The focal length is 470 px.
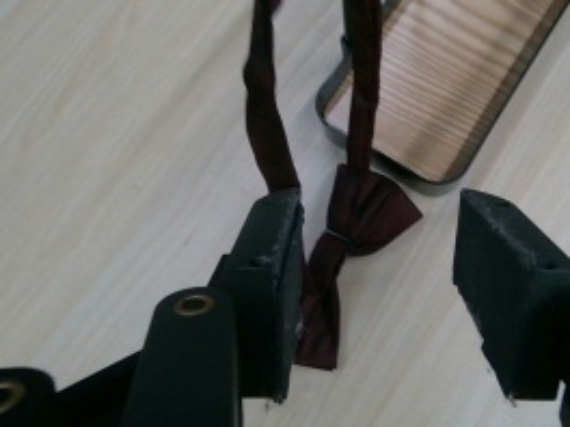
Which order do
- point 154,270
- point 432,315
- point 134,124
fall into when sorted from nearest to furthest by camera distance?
point 432,315 → point 154,270 → point 134,124

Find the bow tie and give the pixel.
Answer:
(346, 231)

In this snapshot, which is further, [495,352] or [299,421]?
[299,421]

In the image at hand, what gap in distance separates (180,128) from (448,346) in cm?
22.0

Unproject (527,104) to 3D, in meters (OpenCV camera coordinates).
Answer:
(0.155, -0.070, 0.280)

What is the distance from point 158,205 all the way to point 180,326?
0.26 meters

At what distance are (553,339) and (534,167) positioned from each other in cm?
23.3

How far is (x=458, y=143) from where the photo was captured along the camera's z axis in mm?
275

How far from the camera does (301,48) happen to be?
0.32m

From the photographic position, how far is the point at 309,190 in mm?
296

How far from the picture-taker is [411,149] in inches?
11.02

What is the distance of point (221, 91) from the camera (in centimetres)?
32.6

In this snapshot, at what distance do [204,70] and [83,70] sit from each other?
9.1 centimetres

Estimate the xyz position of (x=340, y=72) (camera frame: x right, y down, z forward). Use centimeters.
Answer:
(3.5, -8.9, 29.1)

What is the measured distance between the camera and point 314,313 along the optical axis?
0.899ft

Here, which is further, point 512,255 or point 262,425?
point 262,425

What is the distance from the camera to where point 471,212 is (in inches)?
3.59

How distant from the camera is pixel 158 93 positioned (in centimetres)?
33.5
